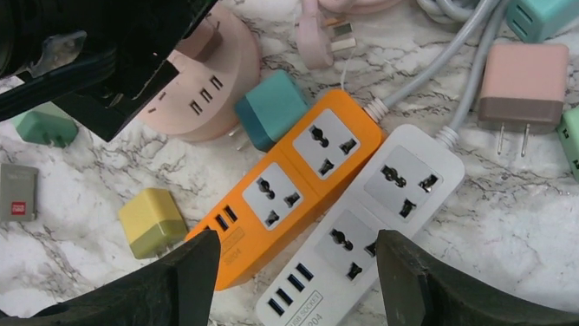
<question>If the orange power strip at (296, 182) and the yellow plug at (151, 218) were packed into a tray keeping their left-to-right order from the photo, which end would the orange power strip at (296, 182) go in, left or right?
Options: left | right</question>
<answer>right</answer>
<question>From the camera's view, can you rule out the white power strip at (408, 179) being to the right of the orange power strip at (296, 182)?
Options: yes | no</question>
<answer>no</answer>
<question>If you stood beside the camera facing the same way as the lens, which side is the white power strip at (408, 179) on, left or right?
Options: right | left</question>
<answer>right</answer>
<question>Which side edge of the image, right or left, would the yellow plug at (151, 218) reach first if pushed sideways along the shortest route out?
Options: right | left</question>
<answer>left</answer>
